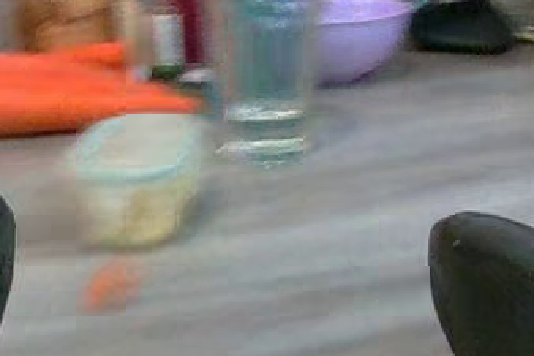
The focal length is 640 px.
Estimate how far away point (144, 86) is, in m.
0.507
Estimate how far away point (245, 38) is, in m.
0.390
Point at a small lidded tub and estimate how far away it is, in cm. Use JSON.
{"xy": [133, 178], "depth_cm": 30.4}
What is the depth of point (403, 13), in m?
0.541
